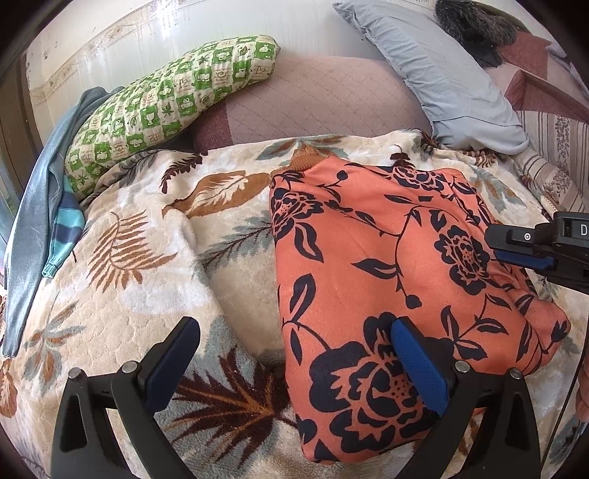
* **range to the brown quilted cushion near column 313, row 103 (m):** 0.392
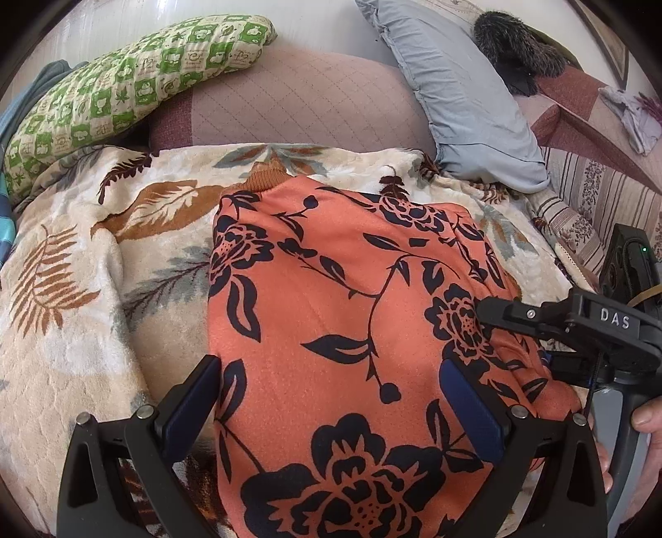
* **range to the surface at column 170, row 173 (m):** 0.274
